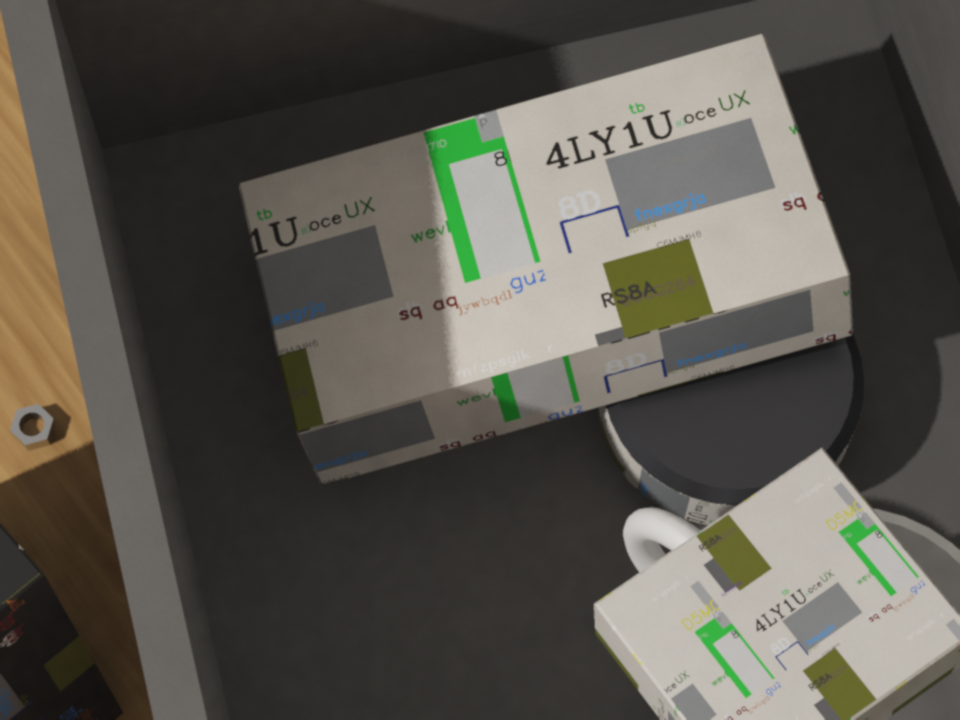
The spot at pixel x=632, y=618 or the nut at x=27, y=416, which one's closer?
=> spot at pixel x=632, y=618
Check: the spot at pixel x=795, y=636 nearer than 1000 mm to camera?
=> Yes
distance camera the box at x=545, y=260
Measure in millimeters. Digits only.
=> 862
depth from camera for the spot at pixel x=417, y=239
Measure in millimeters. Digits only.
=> 872
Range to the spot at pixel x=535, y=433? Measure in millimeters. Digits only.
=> 917
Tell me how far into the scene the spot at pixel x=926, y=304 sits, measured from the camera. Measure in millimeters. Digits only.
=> 933
